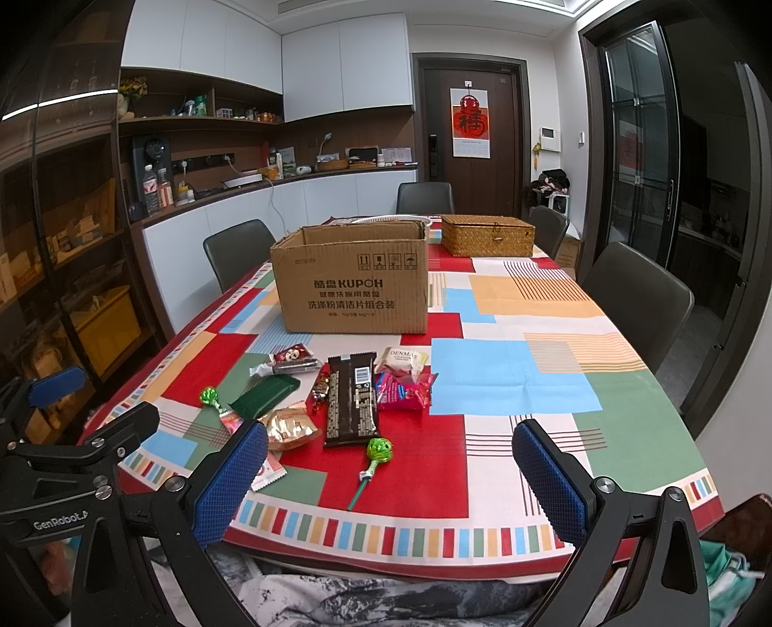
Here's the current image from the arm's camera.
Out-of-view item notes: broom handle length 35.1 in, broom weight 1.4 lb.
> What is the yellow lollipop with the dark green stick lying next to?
The lollipop is green, not yellow; it's near the snack packets.
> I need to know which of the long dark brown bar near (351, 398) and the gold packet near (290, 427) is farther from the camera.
The long dark brown bar.
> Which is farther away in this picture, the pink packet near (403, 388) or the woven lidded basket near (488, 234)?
The woven lidded basket.
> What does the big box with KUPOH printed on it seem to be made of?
It seems to be made of brown cardboard.
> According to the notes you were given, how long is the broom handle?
The broom handle is 35.1 in long.
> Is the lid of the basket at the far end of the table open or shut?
The basket's lid is shut.
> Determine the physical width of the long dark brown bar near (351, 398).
57 mm.
